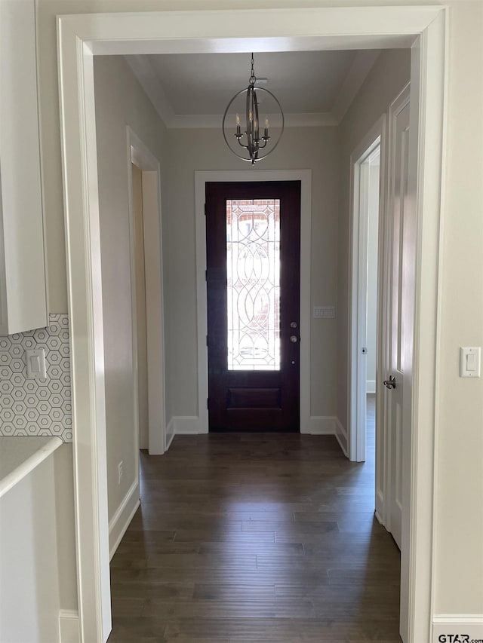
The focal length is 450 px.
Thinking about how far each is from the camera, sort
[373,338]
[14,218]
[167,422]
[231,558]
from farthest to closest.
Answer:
[373,338] > [167,422] > [231,558] > [14,218]

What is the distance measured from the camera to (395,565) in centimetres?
232

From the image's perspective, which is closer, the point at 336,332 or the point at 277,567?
the point at 277,567

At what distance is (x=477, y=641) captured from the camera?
175 cm

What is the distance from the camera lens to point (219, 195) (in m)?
4.11

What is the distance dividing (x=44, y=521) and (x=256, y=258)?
2.90 metres

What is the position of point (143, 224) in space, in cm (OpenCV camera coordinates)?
(-80, -79, 367)

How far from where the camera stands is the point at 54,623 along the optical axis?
1750mm

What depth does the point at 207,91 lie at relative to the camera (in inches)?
137

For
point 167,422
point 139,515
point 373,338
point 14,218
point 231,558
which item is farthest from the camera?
point 373,338

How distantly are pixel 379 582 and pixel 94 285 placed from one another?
76.0 inches

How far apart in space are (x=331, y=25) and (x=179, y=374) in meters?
3.21

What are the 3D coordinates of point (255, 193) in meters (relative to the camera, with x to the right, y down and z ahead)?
(0.13, -1.16, 4.09)

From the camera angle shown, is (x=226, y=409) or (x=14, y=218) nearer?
(x=14, y=218)

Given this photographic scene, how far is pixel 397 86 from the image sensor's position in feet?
7.79

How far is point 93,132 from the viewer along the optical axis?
1.76 m

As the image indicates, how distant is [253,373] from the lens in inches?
168

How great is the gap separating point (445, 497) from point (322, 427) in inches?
101

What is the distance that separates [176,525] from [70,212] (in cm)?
194

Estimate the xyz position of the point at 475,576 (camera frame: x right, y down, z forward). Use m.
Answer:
(0.90, 0.98, 1.73)

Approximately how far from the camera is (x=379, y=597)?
2092mm

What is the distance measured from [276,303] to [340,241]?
0.79 metres

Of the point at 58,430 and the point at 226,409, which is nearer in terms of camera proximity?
the point at 58,430
